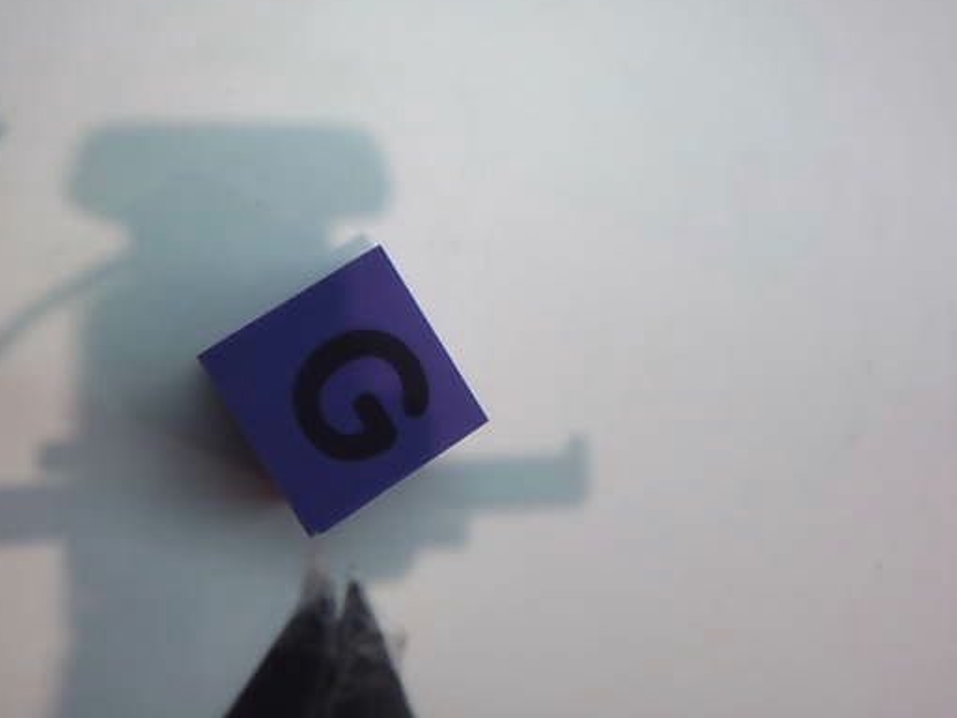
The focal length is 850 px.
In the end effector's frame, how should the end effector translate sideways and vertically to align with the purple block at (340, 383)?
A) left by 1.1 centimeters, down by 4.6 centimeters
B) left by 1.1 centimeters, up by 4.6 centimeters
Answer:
A) left by 1.1 centimeters, down by 4.6 centimeters
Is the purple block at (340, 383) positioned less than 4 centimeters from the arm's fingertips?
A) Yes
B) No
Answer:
B) No
